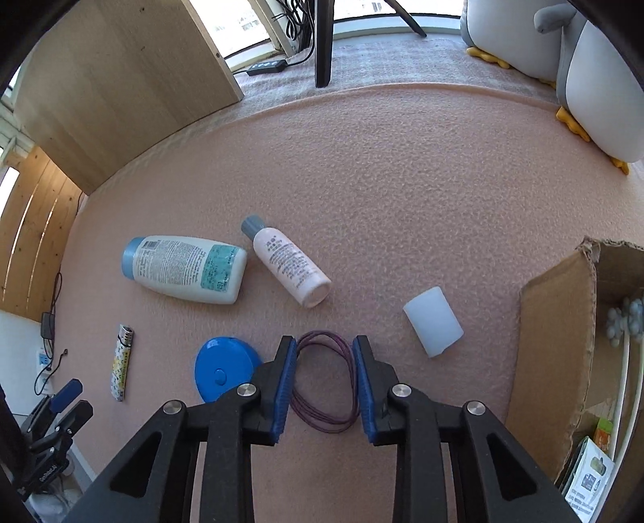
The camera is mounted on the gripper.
With a barrier placed midway between the white plastic cup at pixel (433, 326) and the blue cap at pixel (128, 258), which side of it in the image, right or left, would the arm reach to grab the white plastic cup at pixel (433, 326)?
[1] left
[2] right
2
Does a band rising from the image's bottom edge touch the blue round disc at pixel (225, 368) before it touches the small pink bottle at pixel (290, 265)?
[1] no
[2] yes
2
Were the two exactly the same model, which would appear tinier in this gripper's view, the white plastic cup at pixel (433, 326) or the blue cap at pixel (128, 258)?
[1] the blue cap
[2] the white plastic cup
1
If the photo were cut along a vertical line running between the blue cap at pixel (128, 258) and the blue round disc at pixel (225, 368), which piece would hold the blue round disc at pixel (225, 368), the right or left one?
[1] right
[2] left
1
